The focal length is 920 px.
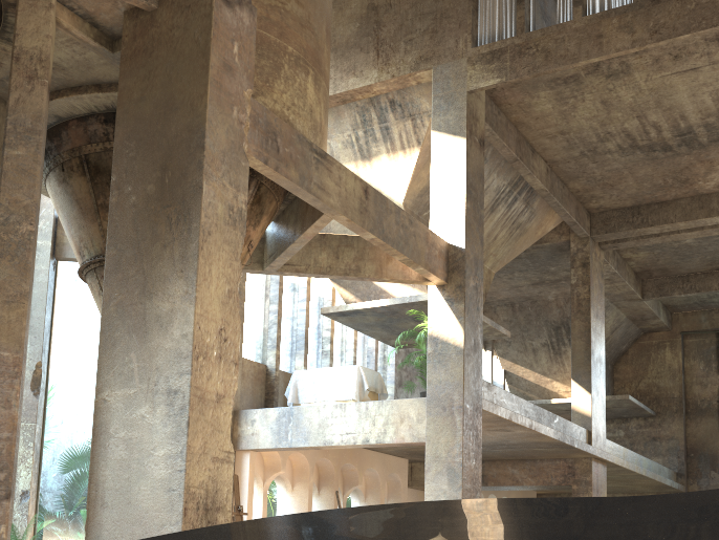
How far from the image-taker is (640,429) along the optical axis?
28322 mm

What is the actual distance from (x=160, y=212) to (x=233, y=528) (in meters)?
7.06

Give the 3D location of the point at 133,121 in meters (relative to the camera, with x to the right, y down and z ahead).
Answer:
(-2.04, -1.33, 8.54)

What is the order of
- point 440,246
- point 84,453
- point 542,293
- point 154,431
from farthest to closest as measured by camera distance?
point 84,453
point 542,293
point 440,246
point 154,431

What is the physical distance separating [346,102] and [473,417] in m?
6.19

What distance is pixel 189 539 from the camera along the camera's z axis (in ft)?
3.87

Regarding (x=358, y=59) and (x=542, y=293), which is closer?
(x=358, y=59)

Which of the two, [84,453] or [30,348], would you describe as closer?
[30,348]

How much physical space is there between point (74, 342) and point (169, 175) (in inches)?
1950

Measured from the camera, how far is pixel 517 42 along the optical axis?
14928 mm

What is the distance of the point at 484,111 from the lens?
15.7 meters

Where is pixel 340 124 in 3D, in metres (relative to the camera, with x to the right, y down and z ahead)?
(-0.36, -2.55, 16.98)

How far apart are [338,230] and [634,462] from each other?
10.7 metres

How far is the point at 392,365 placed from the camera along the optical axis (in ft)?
70.9

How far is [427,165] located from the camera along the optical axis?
1685 cm

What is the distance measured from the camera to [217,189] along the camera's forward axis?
8.06m

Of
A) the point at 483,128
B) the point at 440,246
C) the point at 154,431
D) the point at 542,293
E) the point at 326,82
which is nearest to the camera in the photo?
the point at 154,431

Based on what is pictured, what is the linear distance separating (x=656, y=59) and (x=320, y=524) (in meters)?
15.3

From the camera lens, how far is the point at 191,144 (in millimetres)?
8093

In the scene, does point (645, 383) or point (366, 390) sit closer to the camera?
point (366, 390)

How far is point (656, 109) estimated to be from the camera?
1681cm

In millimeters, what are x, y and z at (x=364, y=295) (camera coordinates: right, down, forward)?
(89, 495, 18009)

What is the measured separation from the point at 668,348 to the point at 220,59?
76.5 ft
